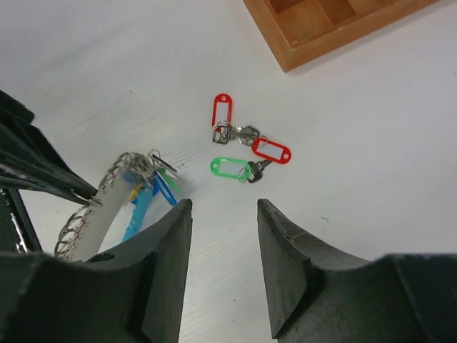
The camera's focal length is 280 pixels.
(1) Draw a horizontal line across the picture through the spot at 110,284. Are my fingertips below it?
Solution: no
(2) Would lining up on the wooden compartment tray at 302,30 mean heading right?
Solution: yes
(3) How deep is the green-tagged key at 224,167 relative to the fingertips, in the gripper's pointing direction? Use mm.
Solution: around 133 millimeters
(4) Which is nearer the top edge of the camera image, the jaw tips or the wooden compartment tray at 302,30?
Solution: the wooden compartment tray at 302,30
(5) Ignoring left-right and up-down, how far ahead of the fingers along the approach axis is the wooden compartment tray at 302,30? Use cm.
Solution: around 28.5 centimeters
